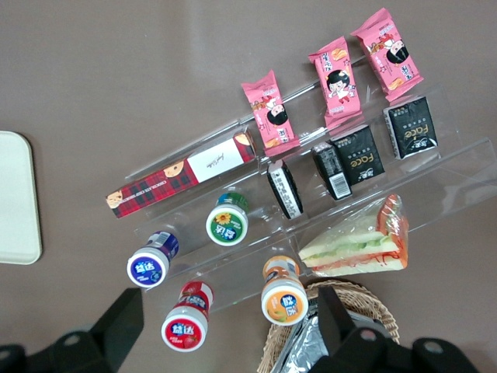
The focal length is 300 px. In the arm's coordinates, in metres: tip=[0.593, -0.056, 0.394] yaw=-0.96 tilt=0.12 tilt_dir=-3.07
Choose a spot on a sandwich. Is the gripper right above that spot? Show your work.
Sandwich: pixel (357, 245)
Spot straight below the gripper: (259, 169)
Error right in the image ~ 0.115 m
Error up in the image ~ -0.054 m
Image right, in the arm's axes = (cos(yaw), sin(yaw)) = (cos(-0.96), sin(-0.96)) = (0.574, -0.819)
Image up, in the arm's axes = (-sin(yaw), cos(yaw)) = (0.819, 0.574)
Move = error right * image right + error up * image up = 0.115 * (0.574, -0.819) + (-0.054) * (0.819, 0.574) = (0.022, -0.125) m
New position = tip + move = (0.593, -0.056) + (0.022, -0.125) = (0.615, -0.181) m
Length of the move = sqrt(0.022**2 + (-0.125)**2) = 0.127 m
Lined up (within 0.02 m)? 0.127 >= 0.02, so no
